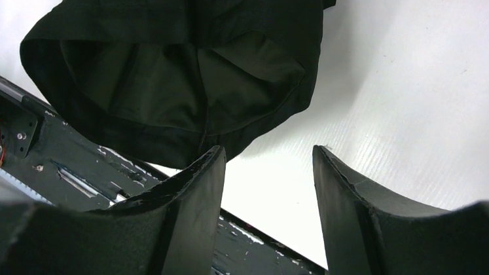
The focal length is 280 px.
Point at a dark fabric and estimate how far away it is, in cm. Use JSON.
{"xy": [171, 54], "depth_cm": 30.7}
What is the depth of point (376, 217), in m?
0.060
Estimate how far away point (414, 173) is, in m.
0.291
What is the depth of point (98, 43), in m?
0.289
